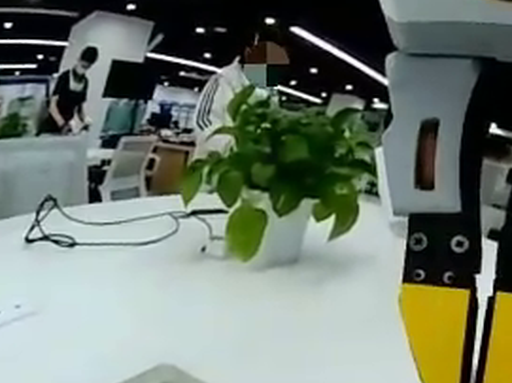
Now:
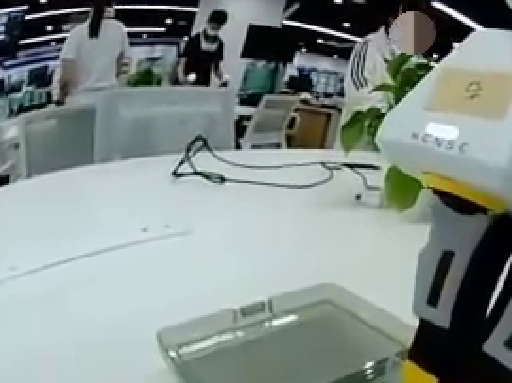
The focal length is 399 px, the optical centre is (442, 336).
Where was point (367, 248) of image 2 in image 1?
[210, 308]
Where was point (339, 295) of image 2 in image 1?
[176, 376]
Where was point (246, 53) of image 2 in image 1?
[108, 92]
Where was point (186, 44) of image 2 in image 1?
[56, 81]
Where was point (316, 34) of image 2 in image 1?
[178, 67]
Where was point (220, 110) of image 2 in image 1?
[77, 159]
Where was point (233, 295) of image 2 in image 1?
out of view
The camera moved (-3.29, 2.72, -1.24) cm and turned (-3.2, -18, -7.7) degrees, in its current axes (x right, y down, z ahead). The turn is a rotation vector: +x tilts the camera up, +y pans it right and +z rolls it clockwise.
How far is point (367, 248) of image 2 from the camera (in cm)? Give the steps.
Match in image 1: (210, 308)
Lens distortion: too large to triangulate
Depth ~ 51.3 cm
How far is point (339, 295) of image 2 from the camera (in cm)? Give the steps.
Match in image 1: (176, 376)
Lens distortion: too large to triangulate
Depth ~ 32.9 cm
